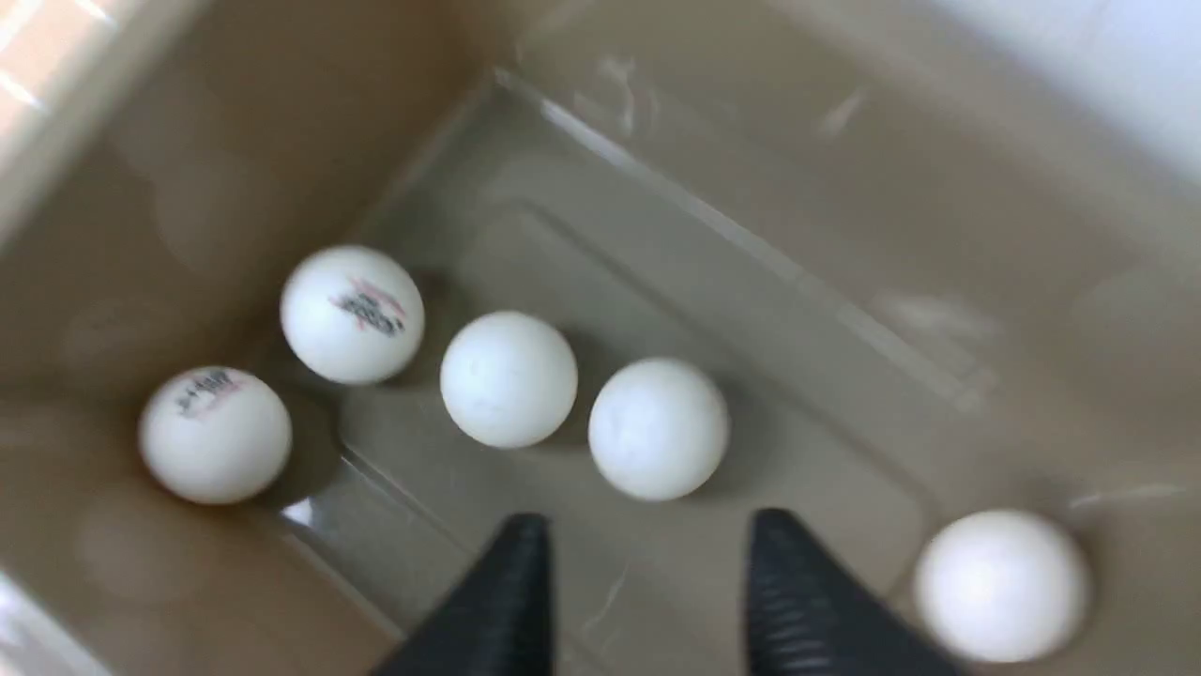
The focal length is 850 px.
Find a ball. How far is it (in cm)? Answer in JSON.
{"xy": [352, 311], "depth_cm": 24.0}
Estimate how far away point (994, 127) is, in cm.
18.3
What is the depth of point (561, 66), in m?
0.272
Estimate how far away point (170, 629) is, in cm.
19.7
